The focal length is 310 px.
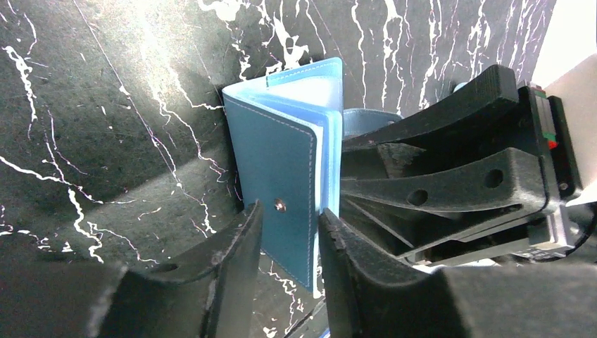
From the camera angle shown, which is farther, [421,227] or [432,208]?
[421,227]

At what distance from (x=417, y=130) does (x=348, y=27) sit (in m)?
0.097

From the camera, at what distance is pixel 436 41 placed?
0.287m

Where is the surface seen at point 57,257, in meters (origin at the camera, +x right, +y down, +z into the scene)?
(-0.116, 0.042, 0.148)

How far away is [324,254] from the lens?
0.112 metres

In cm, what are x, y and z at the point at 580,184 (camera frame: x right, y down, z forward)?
(10.8, 0.5, 11.3)

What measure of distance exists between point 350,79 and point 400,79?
0.228 feet

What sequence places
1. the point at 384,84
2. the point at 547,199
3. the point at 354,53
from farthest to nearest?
the point at 384,84 → the point at 354,53 → the point at 547,199

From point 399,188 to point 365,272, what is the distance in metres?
0.094

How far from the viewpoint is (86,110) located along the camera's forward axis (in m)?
0.132

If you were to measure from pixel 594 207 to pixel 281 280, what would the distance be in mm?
224

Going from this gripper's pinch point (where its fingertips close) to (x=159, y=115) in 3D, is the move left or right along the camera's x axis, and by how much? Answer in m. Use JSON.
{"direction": "left", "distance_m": 0.065}

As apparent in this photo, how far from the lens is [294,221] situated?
6.22 inches

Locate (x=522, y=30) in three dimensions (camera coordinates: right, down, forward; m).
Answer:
(0.314, -0.194, 0.412)

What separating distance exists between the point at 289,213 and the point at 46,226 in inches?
4.51

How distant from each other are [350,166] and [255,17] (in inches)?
3.98

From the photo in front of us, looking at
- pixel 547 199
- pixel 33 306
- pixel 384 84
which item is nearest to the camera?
pixel 33 306

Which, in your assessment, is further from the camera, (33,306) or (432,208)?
(432,208)

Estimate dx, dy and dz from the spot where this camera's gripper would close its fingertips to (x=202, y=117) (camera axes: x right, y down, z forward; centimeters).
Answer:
(-4.8, -4.8, 1.9)

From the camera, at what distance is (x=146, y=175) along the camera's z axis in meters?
0.161

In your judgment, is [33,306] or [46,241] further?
[46,241]

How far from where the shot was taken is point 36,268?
0.033m

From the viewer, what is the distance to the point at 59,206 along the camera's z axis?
14.0 cm

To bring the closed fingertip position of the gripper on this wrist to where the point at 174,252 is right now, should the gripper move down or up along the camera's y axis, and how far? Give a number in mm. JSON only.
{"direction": "down", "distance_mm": 34}

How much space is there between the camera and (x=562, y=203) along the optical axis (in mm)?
114

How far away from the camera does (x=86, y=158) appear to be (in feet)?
0.457

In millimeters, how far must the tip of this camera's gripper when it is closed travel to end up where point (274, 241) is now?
40
